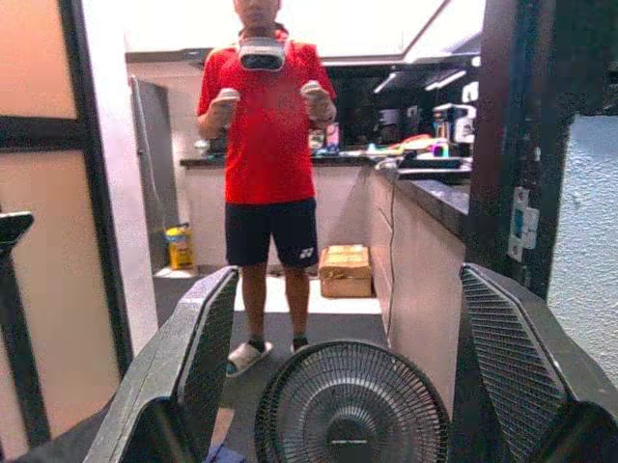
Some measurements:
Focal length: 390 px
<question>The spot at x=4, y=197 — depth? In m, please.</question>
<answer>Roughly 0.909 metres from the viewpoint.</answer>
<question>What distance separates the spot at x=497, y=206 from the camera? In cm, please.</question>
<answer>Maybe 39.3 centimetres.</answer>
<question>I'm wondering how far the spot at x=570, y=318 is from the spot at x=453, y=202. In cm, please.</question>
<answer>~41.8 centimetres</answer>
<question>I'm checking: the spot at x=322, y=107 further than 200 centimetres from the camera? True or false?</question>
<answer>False</answer>
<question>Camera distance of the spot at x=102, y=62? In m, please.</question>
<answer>It's roughly 1.179 metres from the lens.</answer>
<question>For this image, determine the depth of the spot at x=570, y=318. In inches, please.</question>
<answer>I'd say 14.1 inches.</answer>
